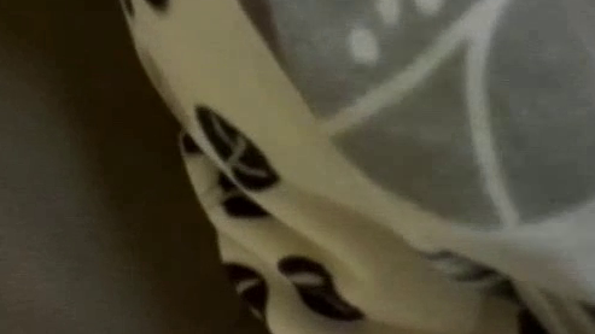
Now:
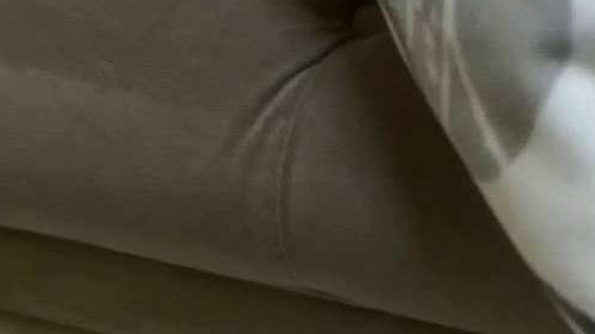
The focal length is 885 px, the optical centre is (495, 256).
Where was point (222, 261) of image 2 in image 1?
out of view
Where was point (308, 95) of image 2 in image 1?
out of view
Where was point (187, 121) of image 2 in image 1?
out of view
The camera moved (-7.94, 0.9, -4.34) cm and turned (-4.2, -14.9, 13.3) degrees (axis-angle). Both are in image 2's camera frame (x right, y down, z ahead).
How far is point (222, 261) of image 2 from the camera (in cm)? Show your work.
Same point in image 1: out of view, so can't triangulate
Depth by eye ≈ 32.9 cm
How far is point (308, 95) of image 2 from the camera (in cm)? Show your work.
Same point in image 1: out of view, so can't triangulate
Depth by eye ≈ 31.2 cm
